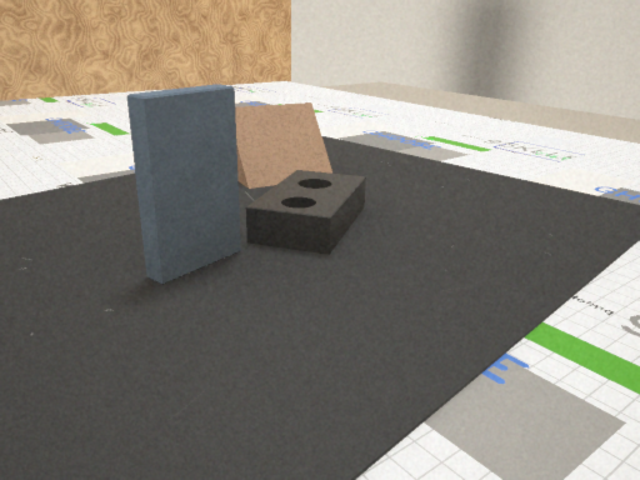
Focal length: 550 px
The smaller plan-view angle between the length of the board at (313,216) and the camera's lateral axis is 73°.
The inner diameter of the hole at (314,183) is 1.9 cm.
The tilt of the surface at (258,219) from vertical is 0°.
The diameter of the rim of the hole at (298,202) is 1.8 cm.
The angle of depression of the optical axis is 22°.
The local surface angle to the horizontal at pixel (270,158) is 53°.
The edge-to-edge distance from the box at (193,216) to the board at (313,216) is 1.0 cm.
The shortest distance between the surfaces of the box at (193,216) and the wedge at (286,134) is 9.6 cm.
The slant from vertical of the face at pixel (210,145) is 0°.
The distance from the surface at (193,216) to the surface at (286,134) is 16.4 cm.
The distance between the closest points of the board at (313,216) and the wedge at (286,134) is 3.4 cm.
